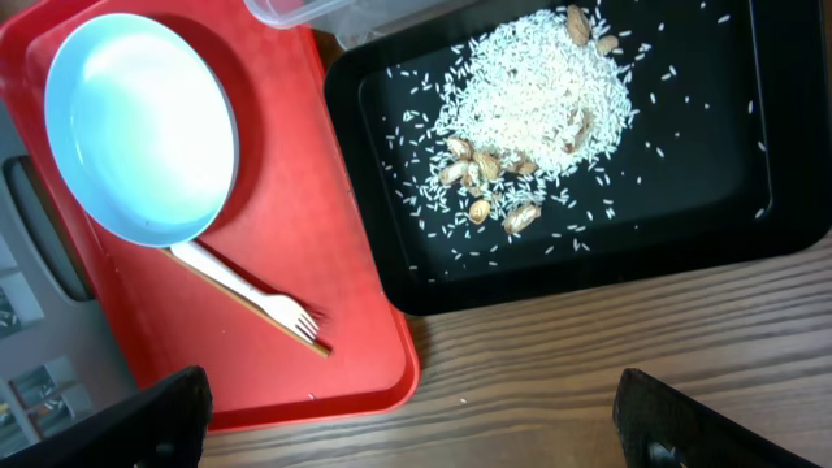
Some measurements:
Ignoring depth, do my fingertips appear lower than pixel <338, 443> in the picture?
No.

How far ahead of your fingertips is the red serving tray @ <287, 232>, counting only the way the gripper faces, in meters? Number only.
0.250

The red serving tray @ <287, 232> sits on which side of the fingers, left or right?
left

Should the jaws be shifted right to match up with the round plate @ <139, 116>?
No.

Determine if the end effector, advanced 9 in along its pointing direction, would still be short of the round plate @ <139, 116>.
Yes.

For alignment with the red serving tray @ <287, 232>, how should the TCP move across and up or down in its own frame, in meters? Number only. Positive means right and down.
[-0.106, 0.076]

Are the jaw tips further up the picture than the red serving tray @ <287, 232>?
No.

